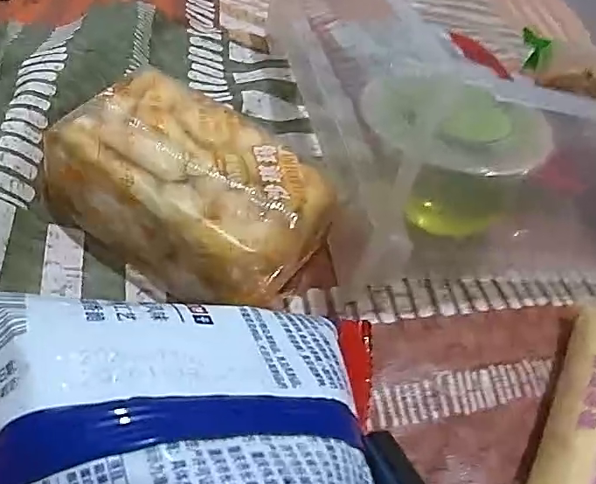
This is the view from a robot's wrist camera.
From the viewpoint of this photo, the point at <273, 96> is 9 in away.
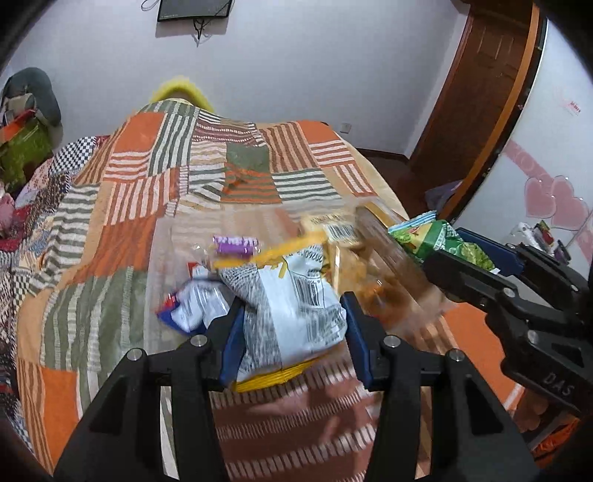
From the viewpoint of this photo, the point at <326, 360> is 7 in away.
